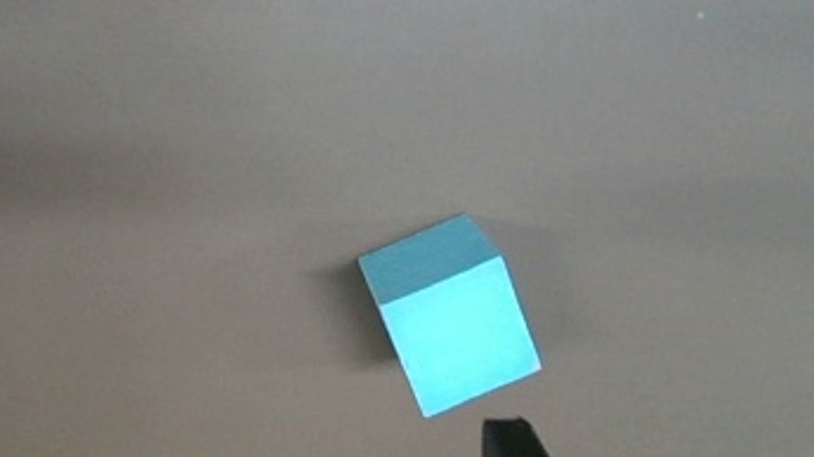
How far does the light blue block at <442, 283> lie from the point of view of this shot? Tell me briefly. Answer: 40.1 centimeters.
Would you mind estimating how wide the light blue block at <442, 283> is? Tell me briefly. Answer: Best guess: 5.8 centimeters.
